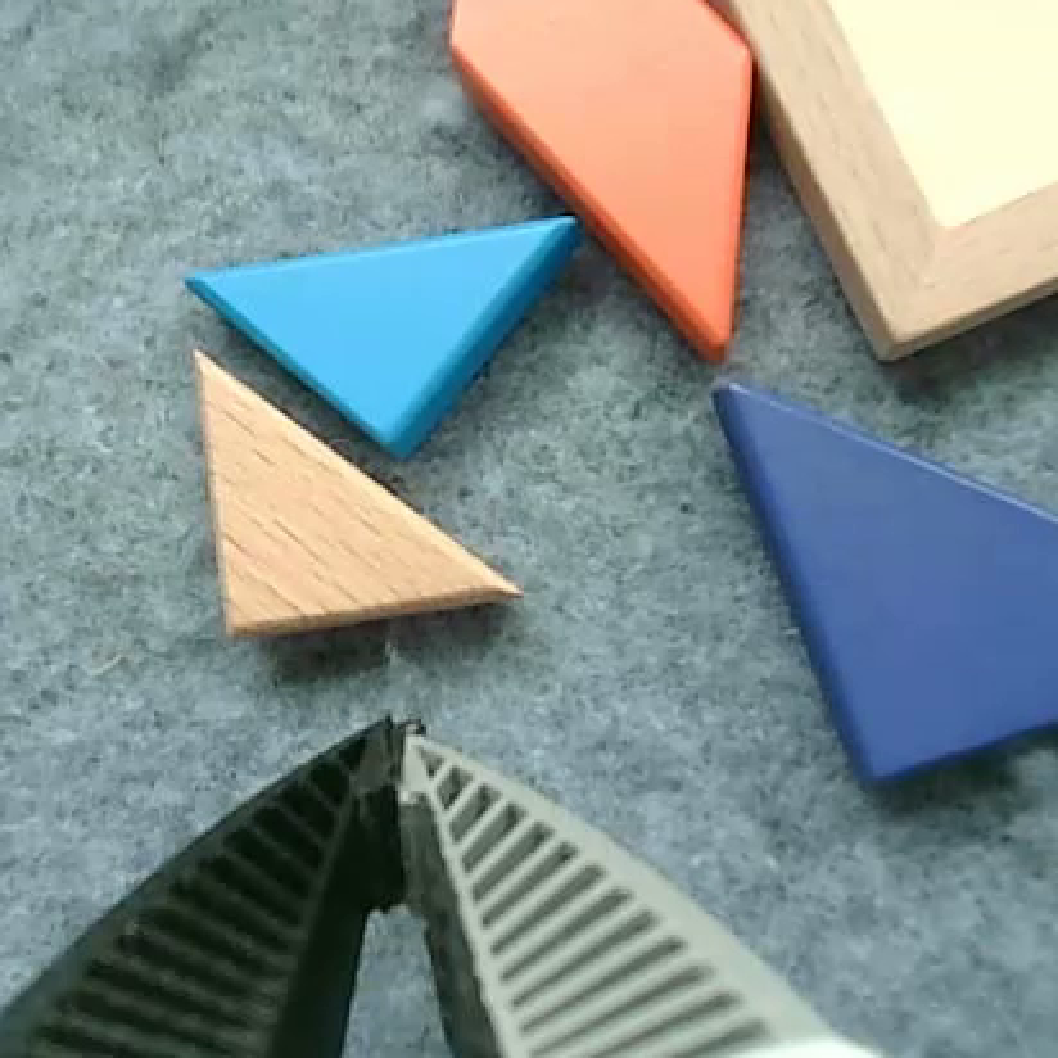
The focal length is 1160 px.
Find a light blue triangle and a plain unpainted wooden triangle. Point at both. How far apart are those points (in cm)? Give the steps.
Light blue triangle: at (386, 329), depth ≈ 13.4 cm
Plain unpainted wooden triangle: at (322, 548), depth ≈ 13.3 cm
Difference across the image ≈ 2.6 cm
Depth difference = 13.4 - 13.3 = 0.1 cm
Total distance = sqrt(difference across the image^2 + depth difference^2) = sqrt(2.6^2 + 0.1^2) = 2.6 cm
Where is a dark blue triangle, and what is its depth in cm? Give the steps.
Pixel: (971, 622)
Opposite edges: (890, 777), (1009, 495)
Size in pixels = sqrt((1009 - 890)^2 + (777 - 495)^2) = 306 px
Physical size ≈ 3.2 cm
Distance from the camera = focal length * physical size / size in pixels = 1160 * 3.2 / 306 = 12.1 cm
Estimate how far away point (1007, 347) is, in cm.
13.3
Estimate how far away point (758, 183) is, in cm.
13.8
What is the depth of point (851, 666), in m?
0.123
